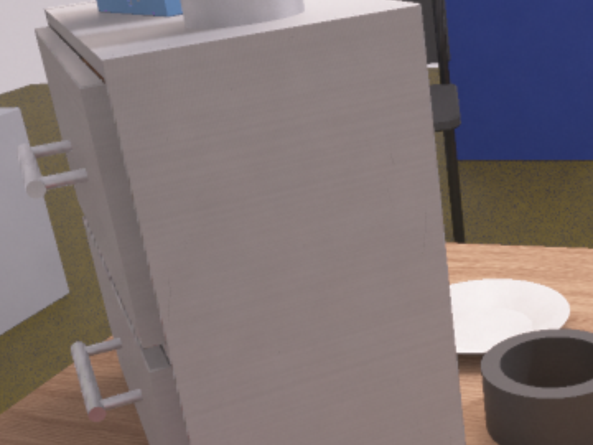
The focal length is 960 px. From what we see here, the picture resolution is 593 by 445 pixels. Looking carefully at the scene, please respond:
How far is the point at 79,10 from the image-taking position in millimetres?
719

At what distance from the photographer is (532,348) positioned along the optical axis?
694 millimetres

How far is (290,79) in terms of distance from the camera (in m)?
0.48

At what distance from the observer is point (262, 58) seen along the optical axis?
0.47 metres

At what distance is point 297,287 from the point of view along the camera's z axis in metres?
0.51

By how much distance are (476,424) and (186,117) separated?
1.124ft

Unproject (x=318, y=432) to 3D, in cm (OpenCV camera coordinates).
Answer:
(1.2, 11.9, 53.8)

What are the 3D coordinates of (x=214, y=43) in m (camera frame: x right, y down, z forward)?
(-0.038, -0.084, 0.465)

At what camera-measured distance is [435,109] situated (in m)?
2.33

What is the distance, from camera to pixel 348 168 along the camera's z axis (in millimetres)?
502

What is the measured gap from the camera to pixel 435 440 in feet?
1.85

